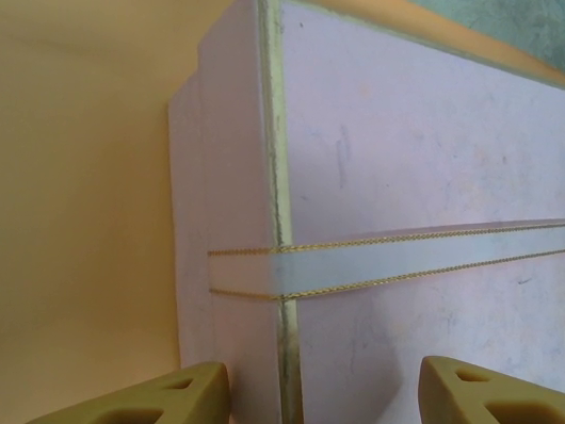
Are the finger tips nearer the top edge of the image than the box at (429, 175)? no
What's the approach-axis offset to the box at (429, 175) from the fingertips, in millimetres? 29 millimetres
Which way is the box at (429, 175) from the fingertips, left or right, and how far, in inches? right by 1.0 inches
